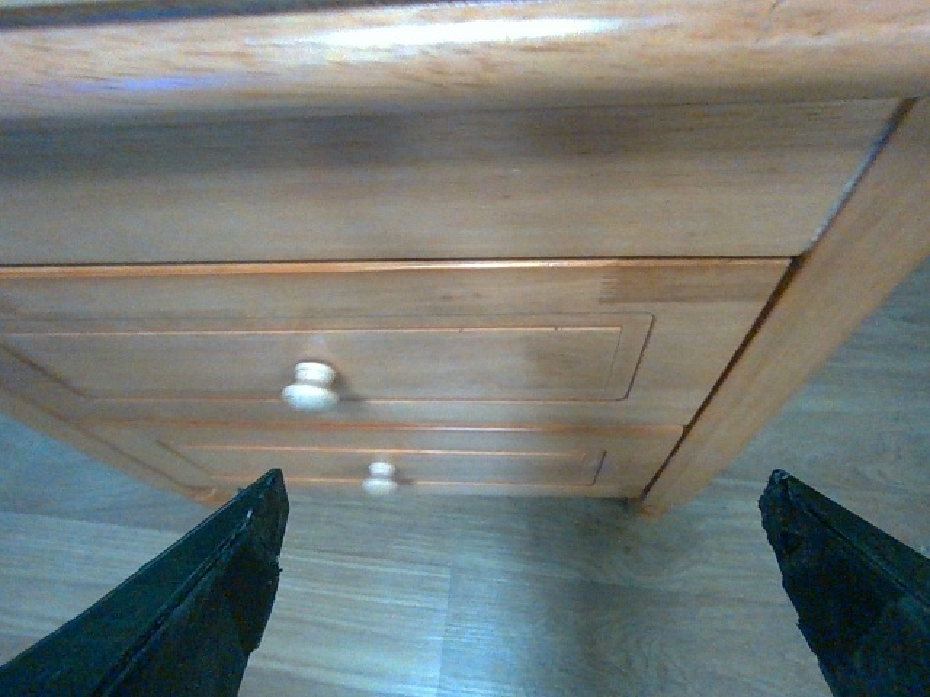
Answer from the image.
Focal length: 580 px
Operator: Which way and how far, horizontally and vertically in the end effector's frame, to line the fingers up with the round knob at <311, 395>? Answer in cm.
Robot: 7.5 cm to the left, 7.1 cm down.
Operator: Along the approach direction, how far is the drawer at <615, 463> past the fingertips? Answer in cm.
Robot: 21.2 cm.
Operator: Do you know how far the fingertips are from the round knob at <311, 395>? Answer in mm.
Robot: 169 mm.
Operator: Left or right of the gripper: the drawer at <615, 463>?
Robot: Right.
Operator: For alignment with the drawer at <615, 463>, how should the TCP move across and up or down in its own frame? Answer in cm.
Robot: 8.8 cm to the right, 17.7 cm down.
